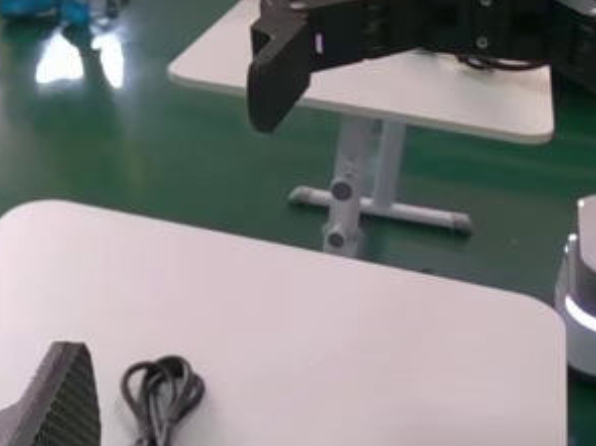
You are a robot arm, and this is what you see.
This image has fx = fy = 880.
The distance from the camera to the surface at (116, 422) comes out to 2.2 ft.
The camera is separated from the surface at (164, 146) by 9.2 ft.
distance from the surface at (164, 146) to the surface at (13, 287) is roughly 6.6 ft
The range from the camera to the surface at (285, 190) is 8.6 ft.
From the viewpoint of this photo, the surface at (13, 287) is 2.7 ft away.
